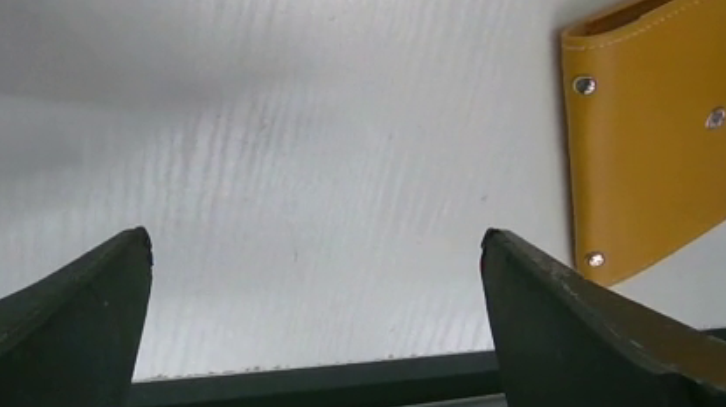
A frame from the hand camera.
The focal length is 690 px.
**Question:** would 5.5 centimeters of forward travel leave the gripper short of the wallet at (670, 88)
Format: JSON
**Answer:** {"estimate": true}

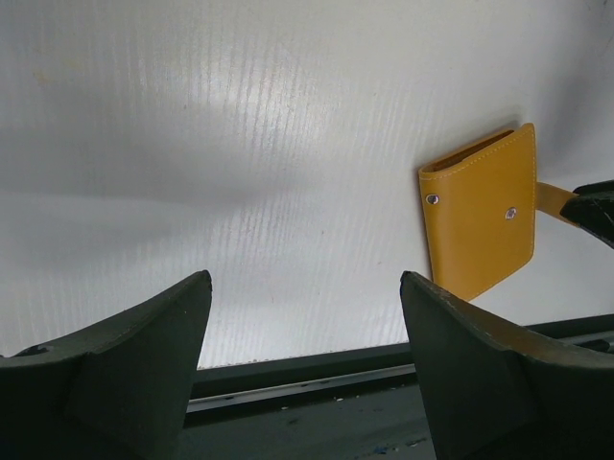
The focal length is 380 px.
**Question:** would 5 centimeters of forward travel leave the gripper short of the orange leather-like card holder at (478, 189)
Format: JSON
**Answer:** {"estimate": true}

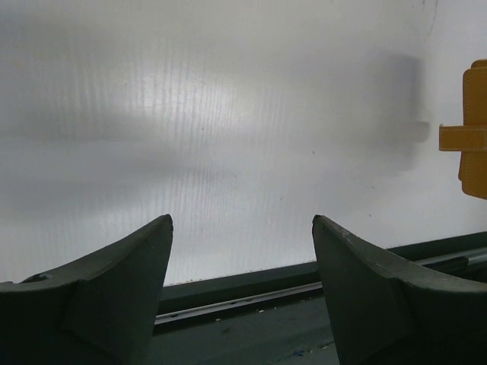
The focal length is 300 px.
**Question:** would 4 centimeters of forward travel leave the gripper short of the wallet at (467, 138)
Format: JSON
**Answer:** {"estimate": true}

